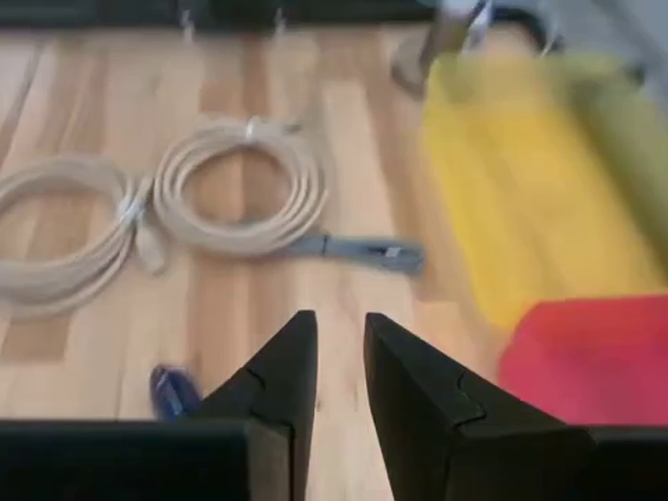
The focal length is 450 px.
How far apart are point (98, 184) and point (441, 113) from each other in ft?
1.006

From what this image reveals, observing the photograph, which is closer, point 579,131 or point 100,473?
point 100,473

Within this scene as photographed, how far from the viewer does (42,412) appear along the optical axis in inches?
11.37

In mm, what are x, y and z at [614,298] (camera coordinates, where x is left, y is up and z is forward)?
(-180, -31, 306)

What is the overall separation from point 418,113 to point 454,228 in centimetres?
14.9

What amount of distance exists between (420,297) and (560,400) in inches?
4.71

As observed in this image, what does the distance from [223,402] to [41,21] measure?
0.611 m

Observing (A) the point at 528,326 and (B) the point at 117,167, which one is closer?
(A) the point at 528,326

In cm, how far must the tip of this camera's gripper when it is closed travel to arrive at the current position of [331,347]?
23.3

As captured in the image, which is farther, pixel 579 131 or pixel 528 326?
pixel 579 131

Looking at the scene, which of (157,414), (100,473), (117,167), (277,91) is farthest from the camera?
(277,91)

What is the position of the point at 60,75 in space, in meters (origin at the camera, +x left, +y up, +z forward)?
(0.294, 0.188, 0.467)

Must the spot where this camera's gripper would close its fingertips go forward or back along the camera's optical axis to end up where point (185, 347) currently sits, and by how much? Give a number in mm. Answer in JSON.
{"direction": "forward", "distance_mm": 215}

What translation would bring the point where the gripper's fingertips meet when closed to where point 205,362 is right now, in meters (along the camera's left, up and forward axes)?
(0.095, -0.061, 0.211)

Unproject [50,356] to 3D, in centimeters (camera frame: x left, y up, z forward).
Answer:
(20.2, -7.6, 30.9)

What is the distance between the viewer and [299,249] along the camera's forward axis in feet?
1.219

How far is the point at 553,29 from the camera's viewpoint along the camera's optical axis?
0.559 meters

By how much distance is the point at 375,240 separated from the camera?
382 millimetres

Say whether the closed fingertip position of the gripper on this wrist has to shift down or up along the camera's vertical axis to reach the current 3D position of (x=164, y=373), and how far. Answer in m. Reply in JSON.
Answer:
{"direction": "down", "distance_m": 0.064}

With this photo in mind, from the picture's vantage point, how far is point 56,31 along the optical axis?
0.505 meters

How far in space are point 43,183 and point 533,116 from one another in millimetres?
484

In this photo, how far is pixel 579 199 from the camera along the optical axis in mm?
441

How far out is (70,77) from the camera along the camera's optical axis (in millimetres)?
467

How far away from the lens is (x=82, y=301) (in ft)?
1.085

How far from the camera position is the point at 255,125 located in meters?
0.425

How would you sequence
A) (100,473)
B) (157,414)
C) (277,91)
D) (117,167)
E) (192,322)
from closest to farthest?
(100,473) < (157,414) < (192,322) < (117,167) < (277,91)

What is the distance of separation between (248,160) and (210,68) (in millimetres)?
144
